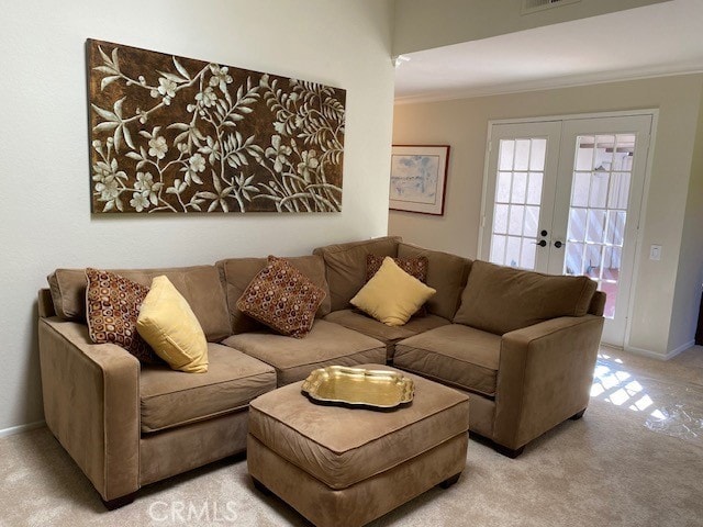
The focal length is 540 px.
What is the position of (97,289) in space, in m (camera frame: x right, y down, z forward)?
(-1.15, 0.12, 2.41)

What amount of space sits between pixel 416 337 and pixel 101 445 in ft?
5.78

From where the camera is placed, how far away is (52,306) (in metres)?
2.64

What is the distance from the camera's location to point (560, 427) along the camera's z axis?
310cm

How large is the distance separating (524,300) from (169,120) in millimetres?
2307

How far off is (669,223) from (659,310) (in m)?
0.71

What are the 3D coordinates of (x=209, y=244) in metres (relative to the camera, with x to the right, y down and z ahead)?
(-0.89, -0.12, 3.36)

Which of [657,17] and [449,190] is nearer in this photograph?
[657,17]

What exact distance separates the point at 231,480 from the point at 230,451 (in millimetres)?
125

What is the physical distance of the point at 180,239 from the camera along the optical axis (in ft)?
10.5

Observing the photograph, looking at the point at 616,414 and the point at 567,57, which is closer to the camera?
the point at 616,414

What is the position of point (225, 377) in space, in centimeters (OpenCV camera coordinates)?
(-57, 52, 243)

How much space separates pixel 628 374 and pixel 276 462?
119 inches

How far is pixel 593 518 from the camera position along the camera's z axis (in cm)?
223

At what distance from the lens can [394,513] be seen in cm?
221

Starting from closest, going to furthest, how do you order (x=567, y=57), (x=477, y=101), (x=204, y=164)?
(x=204, y=164) → (x=567, y=57) → (x=477, y=101)

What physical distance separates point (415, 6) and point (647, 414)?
327 centimetres

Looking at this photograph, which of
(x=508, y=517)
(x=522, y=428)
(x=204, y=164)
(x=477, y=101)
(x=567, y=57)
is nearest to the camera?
(x=508, y=517)

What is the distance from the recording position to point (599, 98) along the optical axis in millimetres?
4539

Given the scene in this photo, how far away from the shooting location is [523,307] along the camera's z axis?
3.18 metres

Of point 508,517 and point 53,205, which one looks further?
point 53,205

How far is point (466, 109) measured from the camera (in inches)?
218

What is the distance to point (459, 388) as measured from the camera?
9.39 feet
